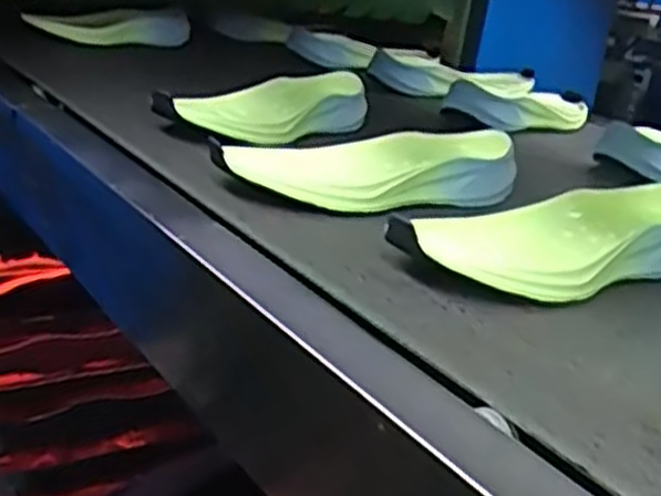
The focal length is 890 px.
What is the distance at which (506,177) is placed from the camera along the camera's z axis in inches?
28.94

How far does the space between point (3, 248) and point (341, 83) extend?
53.0 cm

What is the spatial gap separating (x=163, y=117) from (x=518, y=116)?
44.5cm

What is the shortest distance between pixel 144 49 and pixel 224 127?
54.3 cm

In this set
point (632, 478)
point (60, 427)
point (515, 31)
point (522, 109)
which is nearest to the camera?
point (632, 478)

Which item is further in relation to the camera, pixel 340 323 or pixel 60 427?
pixel 60 427

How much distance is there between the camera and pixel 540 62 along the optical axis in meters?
1.487

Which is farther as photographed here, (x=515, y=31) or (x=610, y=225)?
(x=515, y=31)

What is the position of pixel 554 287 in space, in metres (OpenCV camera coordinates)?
(0.134, 0.024, 0.536)

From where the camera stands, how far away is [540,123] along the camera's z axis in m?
1.063

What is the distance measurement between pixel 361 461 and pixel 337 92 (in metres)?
0.372

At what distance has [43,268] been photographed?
5.008 feet

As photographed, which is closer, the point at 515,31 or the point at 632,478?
the point at 632,478

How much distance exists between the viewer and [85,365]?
1368mm

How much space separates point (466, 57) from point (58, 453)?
34.42 inches

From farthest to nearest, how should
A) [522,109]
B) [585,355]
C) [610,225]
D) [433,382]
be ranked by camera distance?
[522,109] > [610,225] > [585,355] > [433,382]

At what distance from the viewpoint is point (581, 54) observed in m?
1.520

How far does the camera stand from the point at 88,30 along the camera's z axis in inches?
46.88

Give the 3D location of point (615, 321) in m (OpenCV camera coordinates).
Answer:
(0.169, 0.044, 0.530)

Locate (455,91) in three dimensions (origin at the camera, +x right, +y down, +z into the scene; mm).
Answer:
(147, -185, 1045)

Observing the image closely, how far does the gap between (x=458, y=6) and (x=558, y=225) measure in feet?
2.800

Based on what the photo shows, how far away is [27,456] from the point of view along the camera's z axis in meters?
1.223

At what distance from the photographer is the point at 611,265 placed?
0.559m
